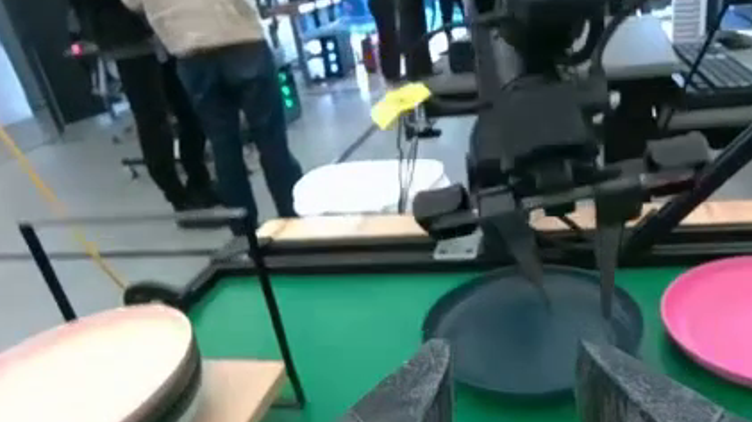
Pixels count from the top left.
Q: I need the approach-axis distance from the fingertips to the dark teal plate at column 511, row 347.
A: 0.372m.
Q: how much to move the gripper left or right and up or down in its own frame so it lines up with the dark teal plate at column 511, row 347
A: 0.033m to the right / 0.187m down.
